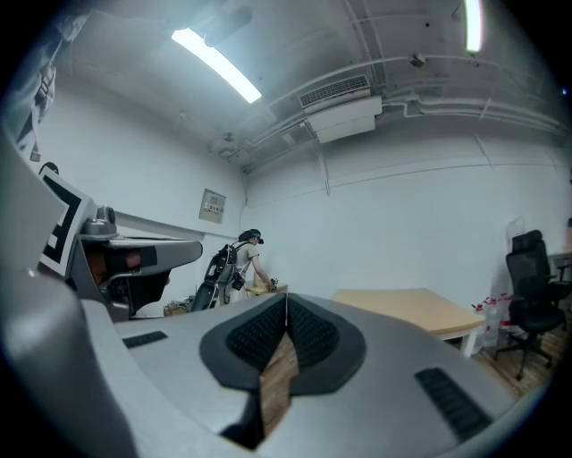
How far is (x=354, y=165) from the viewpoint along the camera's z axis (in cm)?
156.4

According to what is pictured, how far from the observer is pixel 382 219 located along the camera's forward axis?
129.0cm

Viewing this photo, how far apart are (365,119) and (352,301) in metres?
1.96

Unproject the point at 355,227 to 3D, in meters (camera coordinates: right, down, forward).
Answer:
(0.772, -0.026, 1.446)

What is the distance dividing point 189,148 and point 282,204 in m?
1.77

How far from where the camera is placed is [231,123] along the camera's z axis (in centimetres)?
161.7

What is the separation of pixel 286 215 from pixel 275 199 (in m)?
0.37

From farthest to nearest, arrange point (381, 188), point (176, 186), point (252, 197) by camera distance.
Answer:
point (252, 197) > point (176, 186) > point (381, 188)

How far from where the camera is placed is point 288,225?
1.95 meters

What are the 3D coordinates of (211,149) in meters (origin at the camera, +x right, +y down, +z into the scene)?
(-1.304, -1.371, 1.934)

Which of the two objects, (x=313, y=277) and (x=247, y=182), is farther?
(x=247, y=182)

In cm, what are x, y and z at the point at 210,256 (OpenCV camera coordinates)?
(-121.7, 41.7, 194.4)

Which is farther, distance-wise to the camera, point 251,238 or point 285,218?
point 285,218

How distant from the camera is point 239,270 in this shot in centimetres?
128.3

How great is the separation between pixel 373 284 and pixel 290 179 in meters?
1.83

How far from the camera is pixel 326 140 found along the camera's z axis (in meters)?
1.63

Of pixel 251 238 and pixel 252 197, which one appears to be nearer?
pixel 251 238

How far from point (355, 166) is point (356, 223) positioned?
0.76m

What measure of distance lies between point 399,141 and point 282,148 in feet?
6.11

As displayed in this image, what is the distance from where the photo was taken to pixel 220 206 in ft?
7.01

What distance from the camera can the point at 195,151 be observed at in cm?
174.8

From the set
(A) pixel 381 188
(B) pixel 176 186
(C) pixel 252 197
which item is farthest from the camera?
(C) pixel 252 197

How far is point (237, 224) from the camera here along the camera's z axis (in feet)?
7.80
